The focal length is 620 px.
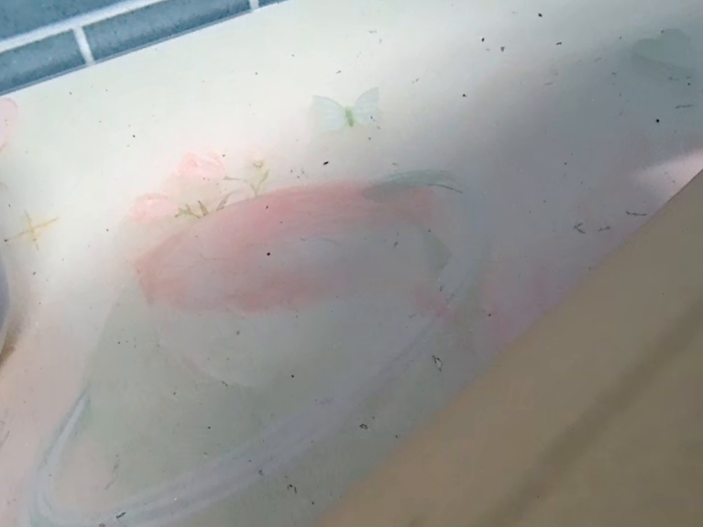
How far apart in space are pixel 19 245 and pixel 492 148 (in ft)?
0.896

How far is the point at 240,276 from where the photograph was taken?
1.071 feet

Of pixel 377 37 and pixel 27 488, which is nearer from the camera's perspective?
pixel 27 488

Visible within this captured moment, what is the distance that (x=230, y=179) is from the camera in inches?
14.57

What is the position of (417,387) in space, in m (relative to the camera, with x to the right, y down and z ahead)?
(0.031, 0.056, 0.289)

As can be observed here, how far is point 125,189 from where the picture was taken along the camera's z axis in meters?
0.367

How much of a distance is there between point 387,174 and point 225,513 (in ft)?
0.665

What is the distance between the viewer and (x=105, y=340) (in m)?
0.302

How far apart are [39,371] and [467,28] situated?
335 millimetres

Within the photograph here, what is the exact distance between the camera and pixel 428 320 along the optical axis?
312 mm

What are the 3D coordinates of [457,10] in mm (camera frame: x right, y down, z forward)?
(68, -151, 464)

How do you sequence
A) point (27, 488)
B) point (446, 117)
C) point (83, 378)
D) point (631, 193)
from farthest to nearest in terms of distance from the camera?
point (446, 117) → point (631, 193) → point (83, 378) → point (27, 488)

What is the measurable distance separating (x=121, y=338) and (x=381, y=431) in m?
0.138

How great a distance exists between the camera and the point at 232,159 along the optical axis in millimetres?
380

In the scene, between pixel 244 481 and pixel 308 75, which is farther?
pixel 308 75

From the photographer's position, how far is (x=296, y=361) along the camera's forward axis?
0.972ft

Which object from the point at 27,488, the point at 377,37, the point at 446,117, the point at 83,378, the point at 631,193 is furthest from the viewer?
the point at 377,37

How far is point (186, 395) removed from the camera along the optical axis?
284mm

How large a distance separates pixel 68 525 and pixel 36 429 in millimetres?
50

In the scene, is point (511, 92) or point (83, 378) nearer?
point (83, 378)

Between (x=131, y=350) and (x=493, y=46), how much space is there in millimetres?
294

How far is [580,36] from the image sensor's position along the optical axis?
0.446 m

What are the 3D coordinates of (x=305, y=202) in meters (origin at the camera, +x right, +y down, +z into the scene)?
(-0.027, -0.029, 0.359)
